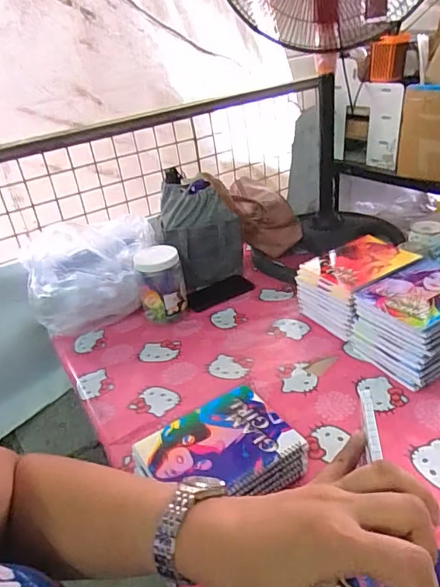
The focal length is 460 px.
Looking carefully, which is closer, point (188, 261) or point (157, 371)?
point (157, 371)

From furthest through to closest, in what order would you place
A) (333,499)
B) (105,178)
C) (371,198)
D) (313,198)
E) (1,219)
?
1. (371,198)
2. (313,198)
3. (105,178)
4. (1,219)
5. (333,499)

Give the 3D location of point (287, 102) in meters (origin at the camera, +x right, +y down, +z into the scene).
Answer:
(0.248, -0.704, 1.690)

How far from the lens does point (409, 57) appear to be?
123.7 centimetres

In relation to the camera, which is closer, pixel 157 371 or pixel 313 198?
pixel 157 371

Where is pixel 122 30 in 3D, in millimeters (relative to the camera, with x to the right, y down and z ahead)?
(-270, -727, 1270)

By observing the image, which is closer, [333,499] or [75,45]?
[333,499]

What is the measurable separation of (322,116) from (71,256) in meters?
0.791

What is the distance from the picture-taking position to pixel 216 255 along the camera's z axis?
107.9 cm

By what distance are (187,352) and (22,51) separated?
2.725 feet

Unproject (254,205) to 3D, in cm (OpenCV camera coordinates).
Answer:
(8.8, -22.4, 116.3)

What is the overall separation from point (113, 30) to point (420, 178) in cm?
91.6

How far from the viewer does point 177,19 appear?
4.569ft

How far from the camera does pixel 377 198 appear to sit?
5.210ft

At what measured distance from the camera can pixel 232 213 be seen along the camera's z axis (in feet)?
3.523

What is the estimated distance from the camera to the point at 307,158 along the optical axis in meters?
1.358

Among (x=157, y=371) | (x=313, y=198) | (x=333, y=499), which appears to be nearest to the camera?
(x=333, y=499)

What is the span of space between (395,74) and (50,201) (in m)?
0.989

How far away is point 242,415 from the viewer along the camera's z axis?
26.93 inches

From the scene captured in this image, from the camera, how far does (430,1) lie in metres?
1.248

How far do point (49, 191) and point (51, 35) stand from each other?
1.405 ft

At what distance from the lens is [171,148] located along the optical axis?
1.148 metres

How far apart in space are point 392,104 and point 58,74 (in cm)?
85.3
